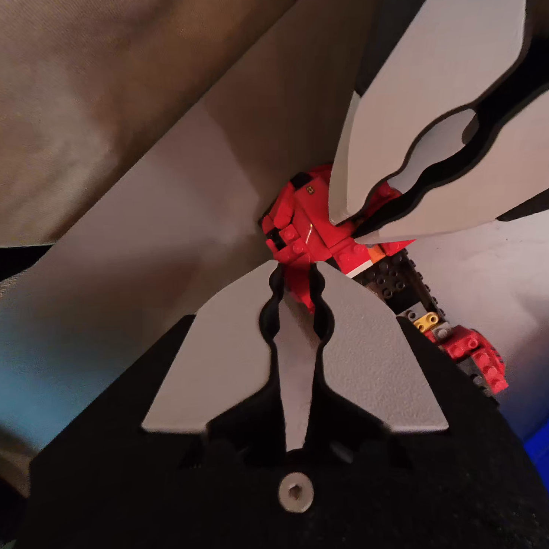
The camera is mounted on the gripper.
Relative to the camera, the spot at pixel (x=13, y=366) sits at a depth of 19.4 cm.
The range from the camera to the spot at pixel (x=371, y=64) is 8.3 cm.
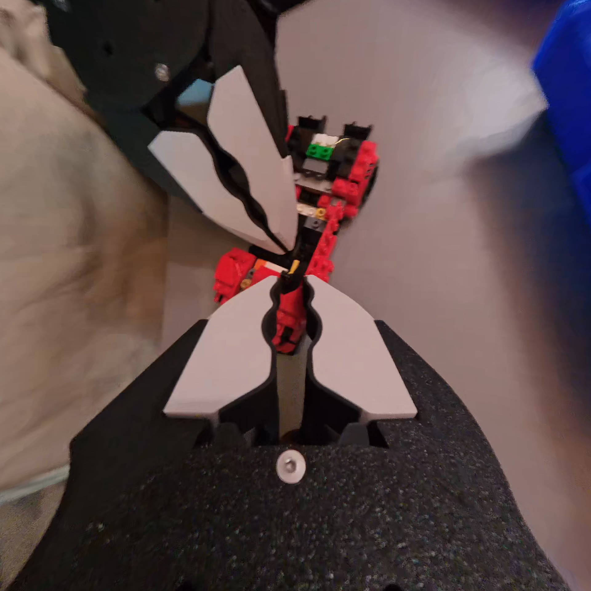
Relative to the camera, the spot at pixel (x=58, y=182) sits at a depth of 18.3 cm.
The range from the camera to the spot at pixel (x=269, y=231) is 15.3 cm.
